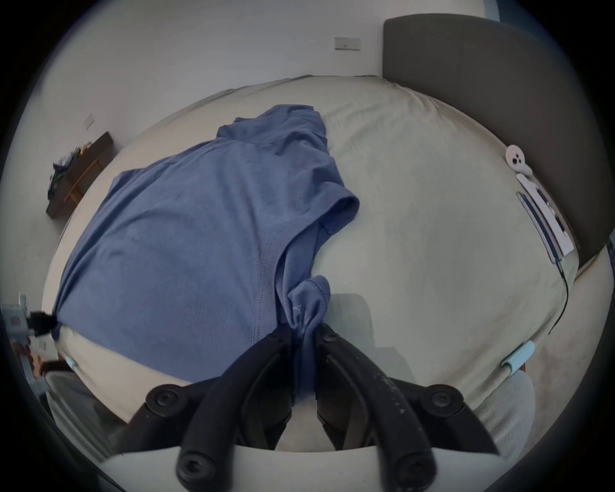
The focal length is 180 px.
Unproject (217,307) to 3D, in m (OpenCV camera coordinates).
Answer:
(-0.076, 0.052, 0.135)

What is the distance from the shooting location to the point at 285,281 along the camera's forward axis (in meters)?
0.125

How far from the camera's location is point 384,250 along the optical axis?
0.149m

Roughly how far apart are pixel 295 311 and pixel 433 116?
1.949ft

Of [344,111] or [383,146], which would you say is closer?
[383,146]

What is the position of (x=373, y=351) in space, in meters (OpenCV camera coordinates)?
(0.047, 0.075, 0.111)

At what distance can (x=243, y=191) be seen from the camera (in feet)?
0.625

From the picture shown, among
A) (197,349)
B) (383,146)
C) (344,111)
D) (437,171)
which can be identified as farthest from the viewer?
(344,111)

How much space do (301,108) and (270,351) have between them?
408 mm

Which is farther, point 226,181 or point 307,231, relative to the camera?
point 226,181

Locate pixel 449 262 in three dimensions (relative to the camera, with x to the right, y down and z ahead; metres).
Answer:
(0.132, 0.015, 0.135)

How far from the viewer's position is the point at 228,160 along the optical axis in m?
0.234

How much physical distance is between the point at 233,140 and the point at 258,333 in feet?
1.019

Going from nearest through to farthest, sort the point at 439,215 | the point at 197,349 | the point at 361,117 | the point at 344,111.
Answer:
the point at 197,349 → the point at 439,215 → the point at 361,117 → the point at 344,111

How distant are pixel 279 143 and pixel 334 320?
0.776ft

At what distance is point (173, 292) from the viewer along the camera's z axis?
145 mm

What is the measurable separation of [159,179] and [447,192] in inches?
17.67

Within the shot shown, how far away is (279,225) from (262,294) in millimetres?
61

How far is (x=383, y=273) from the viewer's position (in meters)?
0.139

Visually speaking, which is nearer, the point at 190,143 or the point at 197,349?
the point at 197,349

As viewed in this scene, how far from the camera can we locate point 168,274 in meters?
0.155

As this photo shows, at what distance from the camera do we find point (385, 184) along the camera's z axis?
184 millimetres

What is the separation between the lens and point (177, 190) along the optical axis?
21.5cm
